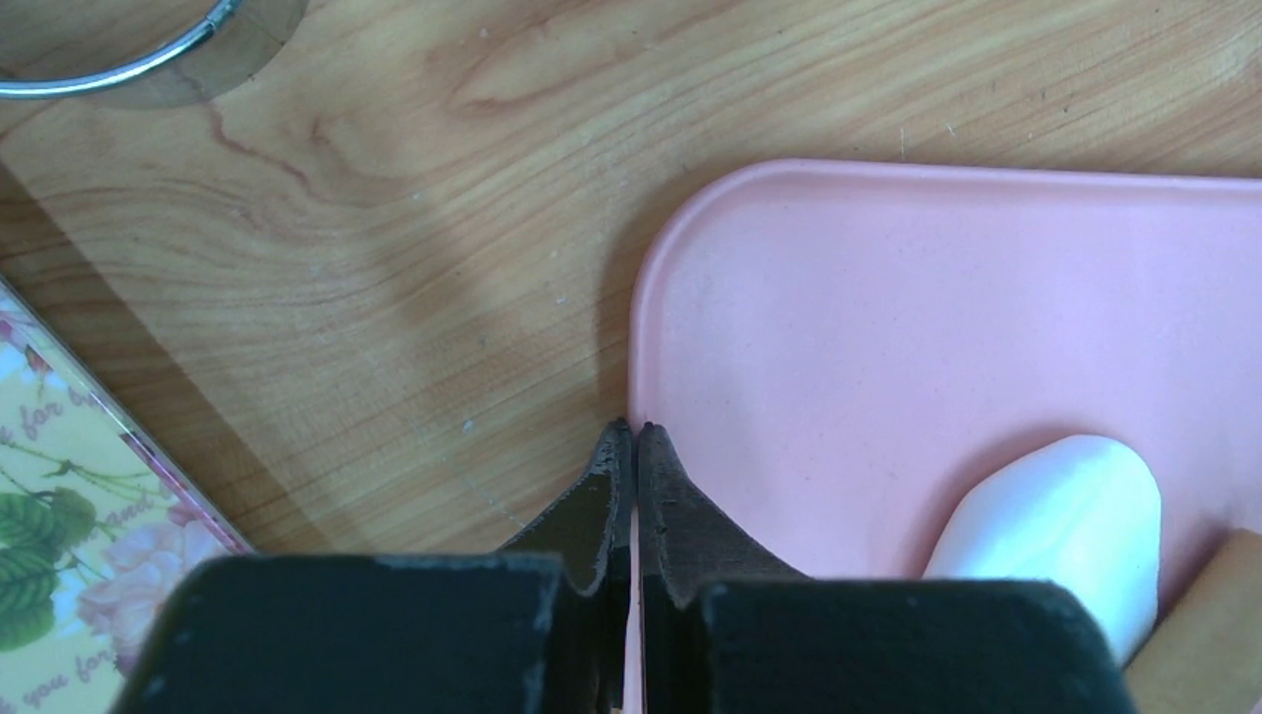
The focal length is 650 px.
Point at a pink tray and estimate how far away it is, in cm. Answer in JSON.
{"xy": [905, 320], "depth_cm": 16.5}
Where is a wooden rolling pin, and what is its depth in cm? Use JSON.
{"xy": [1194, 673], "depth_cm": 20.4}
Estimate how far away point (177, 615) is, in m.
0.033
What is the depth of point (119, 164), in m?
0.113
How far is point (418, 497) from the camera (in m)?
0.146
